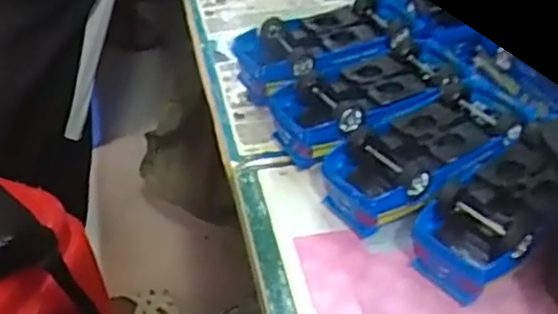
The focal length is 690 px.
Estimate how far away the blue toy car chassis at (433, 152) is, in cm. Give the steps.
Endpoints: (334, 214), (495, 97)
Real size ≈ 12.4 cm
Size in pixels = sqrt((495 - 334)^2 + (214 - 97)^2) = 199 px
Distance = focal length * real size / size in pixels = 690 * 12.4 / 199 = 43.0 cm
